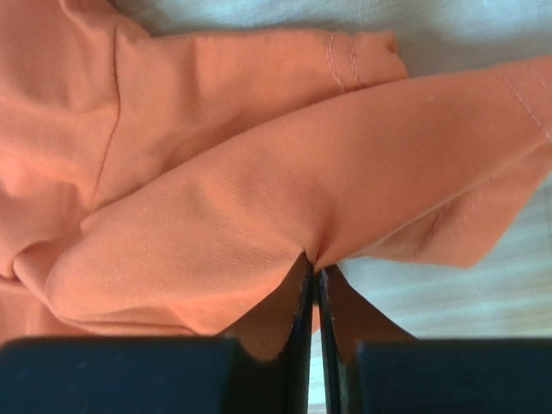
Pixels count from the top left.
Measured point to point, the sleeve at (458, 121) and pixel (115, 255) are 12.0 cm apart.
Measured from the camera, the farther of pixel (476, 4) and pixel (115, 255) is pixel (115, 255).
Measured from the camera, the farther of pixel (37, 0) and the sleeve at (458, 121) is pixel (37, 0).
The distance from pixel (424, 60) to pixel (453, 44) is 0.8 cm.
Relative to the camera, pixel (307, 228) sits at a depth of 12.8 cm.
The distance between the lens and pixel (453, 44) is 10.7 cm.
